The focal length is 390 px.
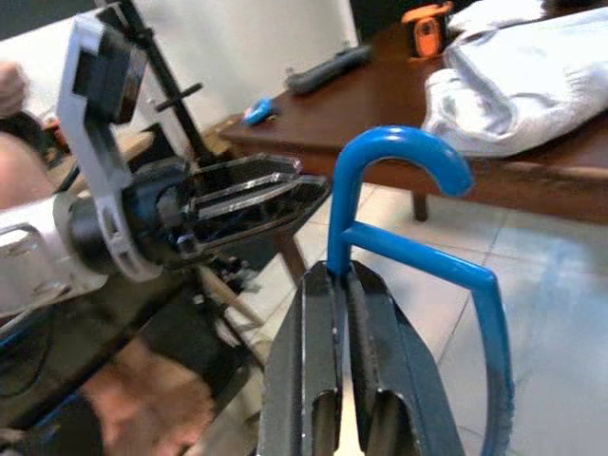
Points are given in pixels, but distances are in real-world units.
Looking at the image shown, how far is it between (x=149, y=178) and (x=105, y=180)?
0.021 meters

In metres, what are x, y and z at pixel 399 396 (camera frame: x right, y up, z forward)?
(0.016, -0.029, 0.063)

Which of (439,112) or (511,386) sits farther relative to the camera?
(439,112)

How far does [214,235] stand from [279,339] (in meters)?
0.120

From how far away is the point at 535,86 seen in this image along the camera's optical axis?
324 mm

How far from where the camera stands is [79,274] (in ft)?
0.683

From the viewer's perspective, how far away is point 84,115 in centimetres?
16.6

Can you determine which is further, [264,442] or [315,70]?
[315,70]

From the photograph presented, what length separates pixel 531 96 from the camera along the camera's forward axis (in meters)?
0.321

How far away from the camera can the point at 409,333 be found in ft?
0.257

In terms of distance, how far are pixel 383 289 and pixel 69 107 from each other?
158mm

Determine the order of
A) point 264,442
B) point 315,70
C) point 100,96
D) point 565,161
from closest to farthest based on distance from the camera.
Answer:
point 264,442 → point 100,96 → point 565,161 → point 315,70

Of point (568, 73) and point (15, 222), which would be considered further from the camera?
point (568, 73)

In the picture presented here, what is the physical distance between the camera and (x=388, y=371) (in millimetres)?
67

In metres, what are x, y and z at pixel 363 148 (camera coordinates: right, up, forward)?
(0.013, 0.016, 0.083)

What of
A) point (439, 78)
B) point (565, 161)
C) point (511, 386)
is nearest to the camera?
point (511, 386)

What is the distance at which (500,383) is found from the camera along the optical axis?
94 mm

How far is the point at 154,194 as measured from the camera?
0.620 ft

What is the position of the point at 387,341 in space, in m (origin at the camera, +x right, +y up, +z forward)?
(0.016, -0.023, 0.072)

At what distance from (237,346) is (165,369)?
17.1cm

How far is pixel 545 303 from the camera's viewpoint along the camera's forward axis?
92.9cm

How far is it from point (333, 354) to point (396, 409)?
14 mm

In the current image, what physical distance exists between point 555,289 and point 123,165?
3.500 ft
